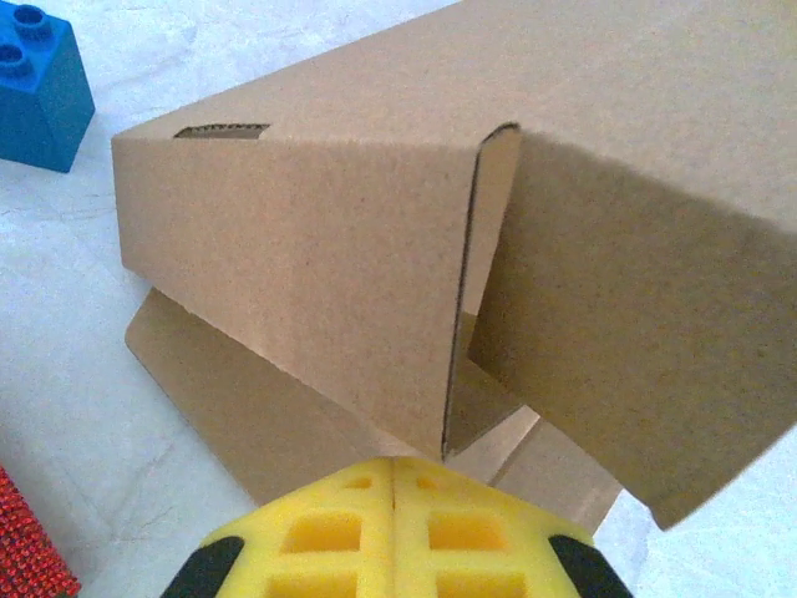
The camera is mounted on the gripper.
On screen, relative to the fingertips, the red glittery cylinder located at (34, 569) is lower.
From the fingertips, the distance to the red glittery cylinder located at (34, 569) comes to 3.4 in.
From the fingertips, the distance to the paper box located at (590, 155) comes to 2.7 in.
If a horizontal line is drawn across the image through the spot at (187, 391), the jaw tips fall below it.
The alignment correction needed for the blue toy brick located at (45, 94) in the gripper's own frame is 4.0 in to the left and 2.5 in up.
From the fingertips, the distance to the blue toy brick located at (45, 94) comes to 5.9 in.
